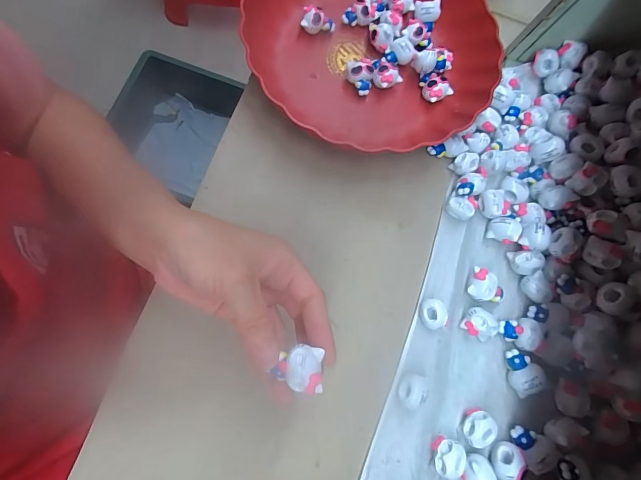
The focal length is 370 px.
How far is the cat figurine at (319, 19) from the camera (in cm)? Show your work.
Edge pixels: (299, 25), (335, 25)
True size: about 3.6 cm
Size in the image = 335 - 299 = 36 px
Depth = focal length * true size / size in the image = 370 * 3.6 / 36 = 37.0 cm
